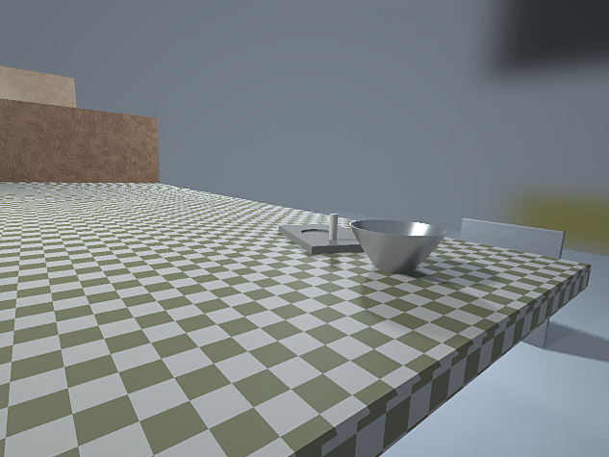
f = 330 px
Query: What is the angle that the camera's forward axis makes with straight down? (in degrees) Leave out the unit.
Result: 80
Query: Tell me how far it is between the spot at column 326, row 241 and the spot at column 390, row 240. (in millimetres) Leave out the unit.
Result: 127
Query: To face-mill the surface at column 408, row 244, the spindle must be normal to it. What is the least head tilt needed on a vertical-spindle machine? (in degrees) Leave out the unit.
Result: 60
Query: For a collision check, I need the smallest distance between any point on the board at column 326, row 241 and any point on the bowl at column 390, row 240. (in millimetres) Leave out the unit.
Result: 33
